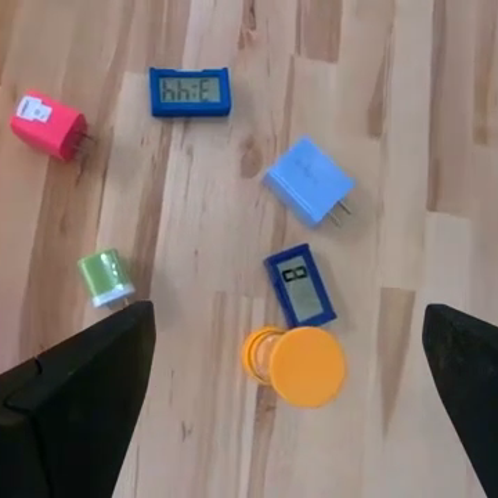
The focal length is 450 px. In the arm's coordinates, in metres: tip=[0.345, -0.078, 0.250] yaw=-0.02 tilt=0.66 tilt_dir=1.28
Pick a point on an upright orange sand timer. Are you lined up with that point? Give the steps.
Upright orange sand timer: pixel (302, 363)
Spot straight below the gripper: (197, 365)
Error right in the picture ~ 0.048 m
Error up in the picture ~ -0.002 m
Picture right, in the arm's axes = (cos(yaw), sin(yaw)) = (cos(-0.02), sin(-0.02)) = (1.000, -0.020)
Picture up, in the arm's axes = (-sin(yaw), cos(yaw)) = (0.020, 1.000)
Move = error right * picture right + error up * picture up = 0.048 * (1.000, -0.020) + (-0.002) * (0.020, 1.000) = (0.048, -0.003) m
Goal = tip + move = (0.345, -0.078) + (0.048, -0.003) = (0.393, -0.081) m
Distance to move = sqrt(0.048**2 + (-0.003)**2) = 0.048 m
Lined up (within 0.02 m)? 0.048 >= 0.02, so no
